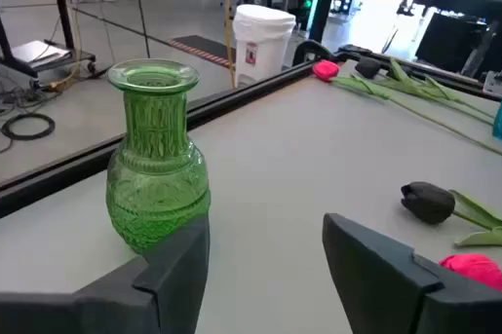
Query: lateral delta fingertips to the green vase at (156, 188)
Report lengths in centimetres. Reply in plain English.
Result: For the fingers to line up with the green vase, the hand should shift 6.1 centimetres to the left.
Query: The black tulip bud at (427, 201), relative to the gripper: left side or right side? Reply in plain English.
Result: Compared with the jaws, the black tulip bud at (427, 201) is off to the right.
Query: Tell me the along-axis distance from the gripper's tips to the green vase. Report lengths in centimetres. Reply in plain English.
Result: Along the tool axis, the green vase sits beyond the tool tip by 8.3 centimetres.
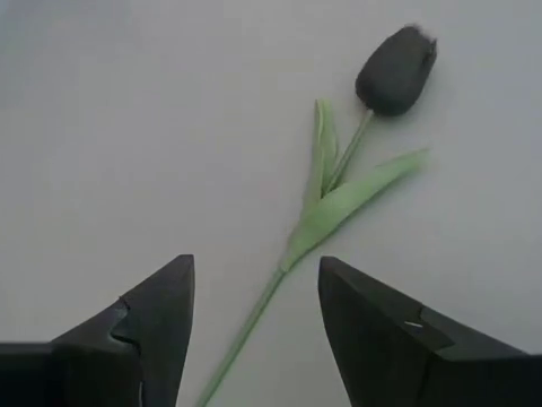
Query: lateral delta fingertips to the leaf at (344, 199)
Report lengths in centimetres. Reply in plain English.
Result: For the fingers to line up with the leaf at (344, 199), the hand should shift 5.7 centimetres to the right.
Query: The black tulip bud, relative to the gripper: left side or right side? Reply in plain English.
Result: Compared with the jaws, the black tulip bud is off to the right.
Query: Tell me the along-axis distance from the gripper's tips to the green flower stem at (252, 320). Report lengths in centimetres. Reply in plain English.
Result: Along the tool axis, the green flower stem at (252, 320) sits beyond the tool tip by 9.2 centimetres.
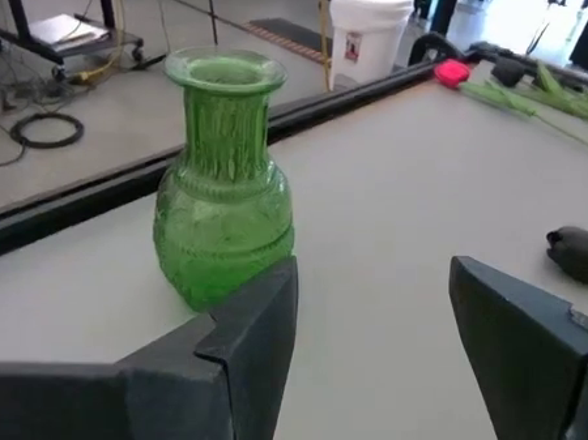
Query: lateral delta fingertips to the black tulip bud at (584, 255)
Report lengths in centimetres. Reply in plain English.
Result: For the fingers to line up with the black tulip bud at (584, 255), the hand should shift 16.4 centimetres to the right.
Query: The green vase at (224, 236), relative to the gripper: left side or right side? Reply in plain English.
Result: Compared with the jaws, the green vase is off to the left.
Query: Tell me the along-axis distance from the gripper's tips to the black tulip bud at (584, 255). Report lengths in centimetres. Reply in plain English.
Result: Along the tool axis, the black tulip bud at (584, 255) sits beyond the tool tip by 17.2 centimetres.
